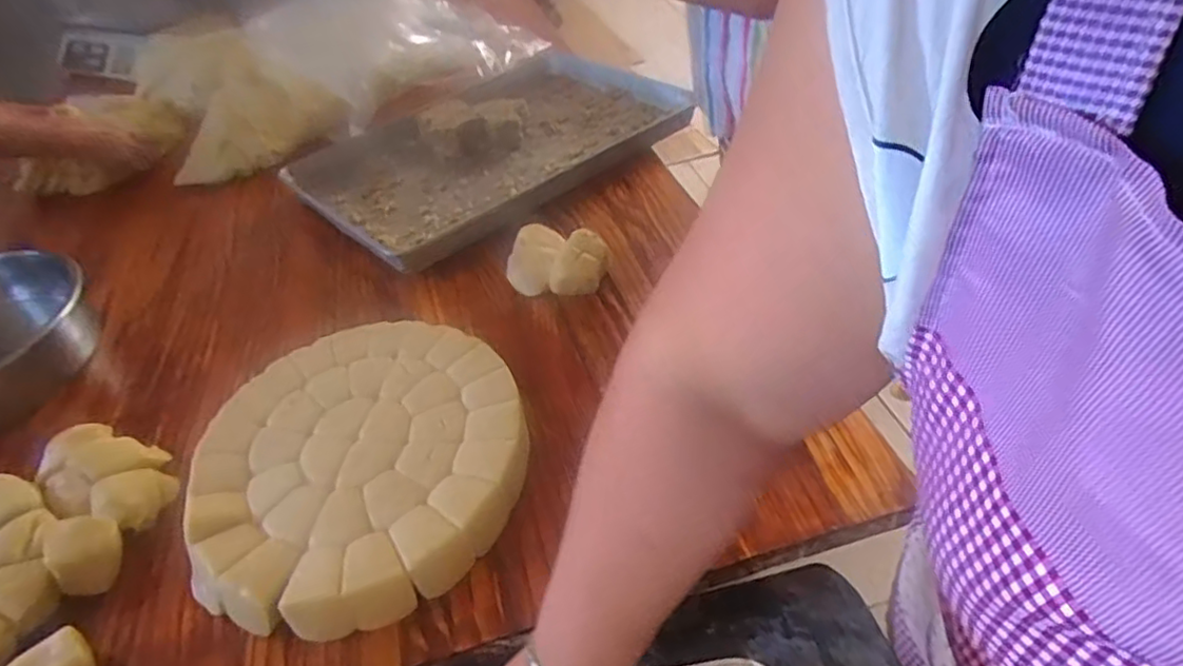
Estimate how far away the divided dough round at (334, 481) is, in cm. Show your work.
Edge pixels: (188, 481), (524, 481)
Real size ~ 31.9 cm
Size in pixels = 524 - 188 = 336 px
Focal length ~ 680 px
Depth = focal length * real size / size in pixels = 680 * 31.9 / 336 = 64.6 cm
